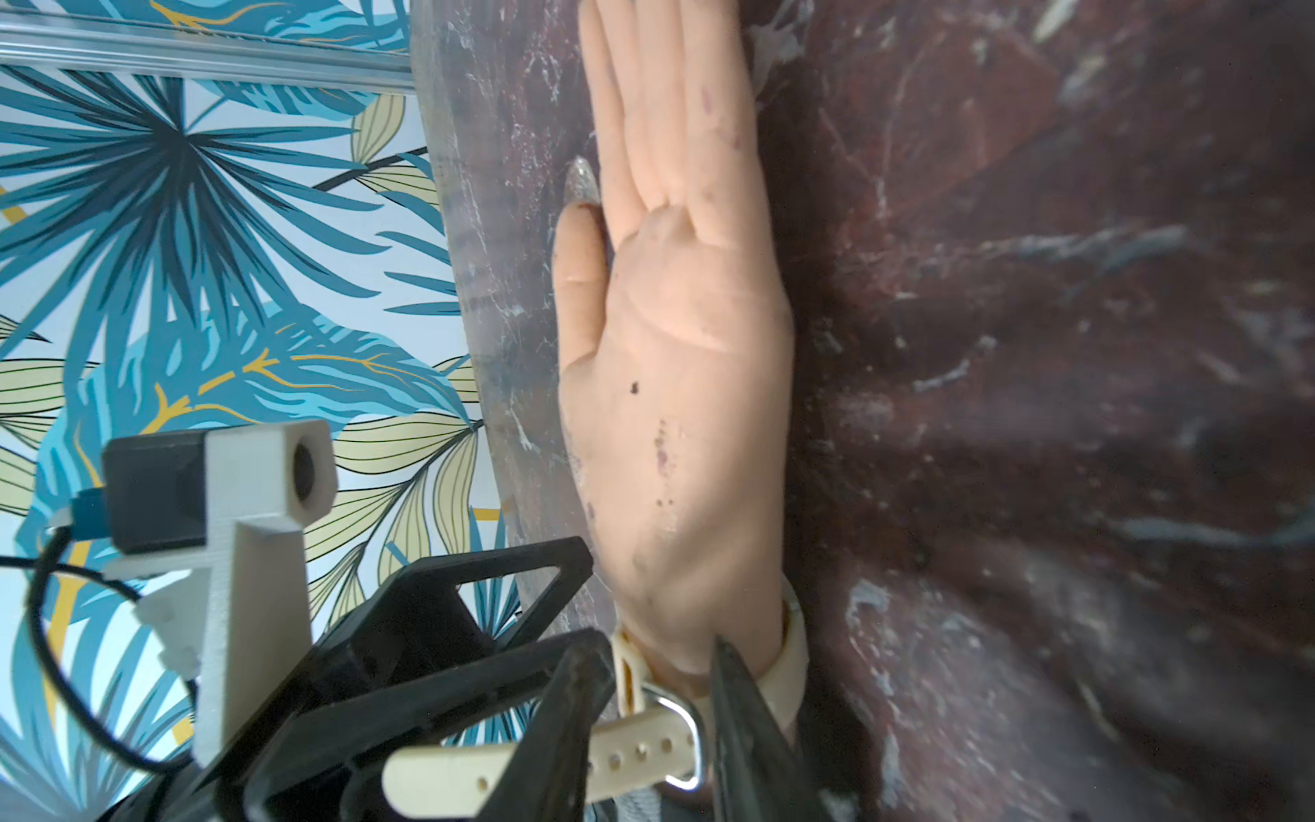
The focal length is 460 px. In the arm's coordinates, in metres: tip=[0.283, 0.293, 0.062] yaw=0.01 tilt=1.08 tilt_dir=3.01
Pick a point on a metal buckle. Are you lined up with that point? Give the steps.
Metal buckle: at (696, 719)
Where the gripper would land, going straight down: (690, 648)
Error right in the picture: about 0.007 m
Error up in the picture: about -0.011 m
Picture right, in the arm's axes = (cos(yaw), sin(yaw)) = (cos(0.01), sin(0.01)) = (1.000, 0.010)
Picture up, in the arm's axes = (-sin(yaw), cos(yaw)) = (-0.010, 1.000)
Move = error right * picture right + error up * picture up = 0.007 * (1.000, 0.010) + (-0.011) * (-0.010, 1.000) = (0.007, -0.011) m
New position = tip + move = (0.283, 0.293) + (0.007, -0.011) = (0.290, 0.282) m
Distance to move = sqrt(0.007^2 + (-0.011)^2) = 0.013 m
Lined up (within 0.02 m)? 0.013 < 0.02, so yes
